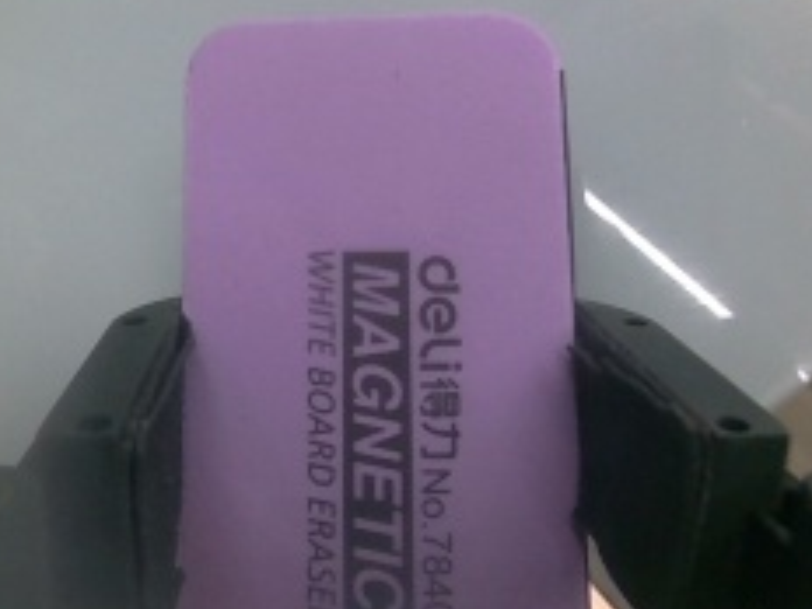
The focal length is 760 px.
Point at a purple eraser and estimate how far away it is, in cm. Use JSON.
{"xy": [383, 554], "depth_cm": 7.9}
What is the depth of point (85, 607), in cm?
7.1
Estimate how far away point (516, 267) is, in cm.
8.3
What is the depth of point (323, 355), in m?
0.08
